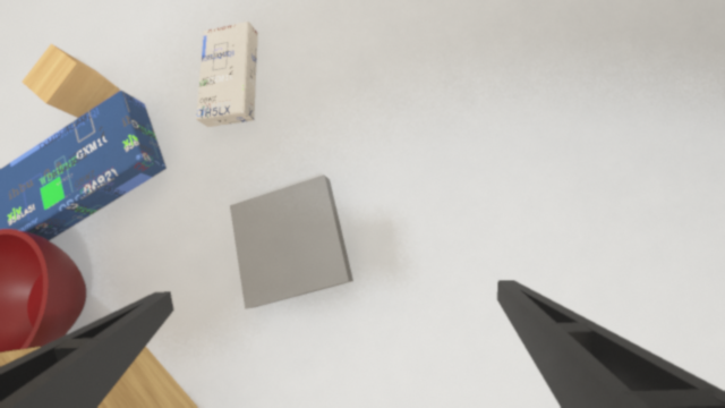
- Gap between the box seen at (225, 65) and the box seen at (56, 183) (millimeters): 37
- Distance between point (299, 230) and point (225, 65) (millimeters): 120
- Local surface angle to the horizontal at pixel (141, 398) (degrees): 90
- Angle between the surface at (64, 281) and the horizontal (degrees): 74
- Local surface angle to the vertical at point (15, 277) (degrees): 35
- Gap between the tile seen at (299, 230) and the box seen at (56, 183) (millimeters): 63
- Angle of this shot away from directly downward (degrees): 18
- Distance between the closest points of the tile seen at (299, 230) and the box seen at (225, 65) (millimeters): 54
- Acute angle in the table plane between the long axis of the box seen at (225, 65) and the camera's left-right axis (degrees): 88
